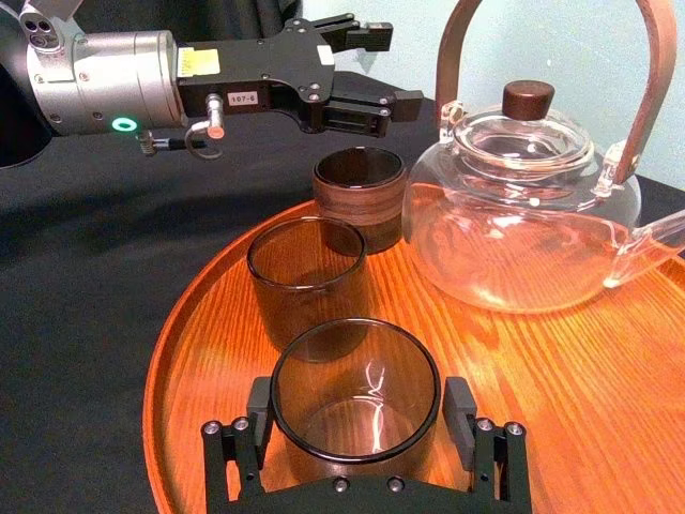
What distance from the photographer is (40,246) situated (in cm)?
38.1

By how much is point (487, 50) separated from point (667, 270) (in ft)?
1.160

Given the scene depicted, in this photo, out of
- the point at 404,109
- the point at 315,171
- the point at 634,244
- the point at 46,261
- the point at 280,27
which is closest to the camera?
the point at 634,244

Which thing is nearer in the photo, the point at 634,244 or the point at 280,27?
the point at 634,244

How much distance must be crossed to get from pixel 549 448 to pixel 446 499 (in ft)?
0.344

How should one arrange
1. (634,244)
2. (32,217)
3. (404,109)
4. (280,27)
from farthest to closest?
(280,27) > (32,217) > (404,109) > (634,244)

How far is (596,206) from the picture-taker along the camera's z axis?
0.751 ft

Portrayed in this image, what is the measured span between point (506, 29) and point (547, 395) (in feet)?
1.420

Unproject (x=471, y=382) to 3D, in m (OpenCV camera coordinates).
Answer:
(0.069, 0.065, 0.229)

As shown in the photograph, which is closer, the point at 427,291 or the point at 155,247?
the point at 427,291

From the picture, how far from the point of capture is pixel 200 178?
1.517 feet

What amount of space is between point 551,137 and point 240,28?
32.67 inches

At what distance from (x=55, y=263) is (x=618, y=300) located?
17.02 inches

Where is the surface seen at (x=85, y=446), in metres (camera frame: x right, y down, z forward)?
(-0.137, 0.097, 0.221)

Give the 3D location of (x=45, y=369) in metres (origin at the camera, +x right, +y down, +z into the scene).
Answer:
(-0.190, 0.068, 0.264)

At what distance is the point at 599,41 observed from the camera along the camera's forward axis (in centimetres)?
39.9

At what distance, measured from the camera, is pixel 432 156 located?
0.898 ft

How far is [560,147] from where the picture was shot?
235mm

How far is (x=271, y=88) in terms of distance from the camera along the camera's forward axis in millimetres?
273

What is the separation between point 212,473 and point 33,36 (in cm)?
25.2

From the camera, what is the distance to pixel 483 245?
9.81 inches

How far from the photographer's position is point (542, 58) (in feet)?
1.491

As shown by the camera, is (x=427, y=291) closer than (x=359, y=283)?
No
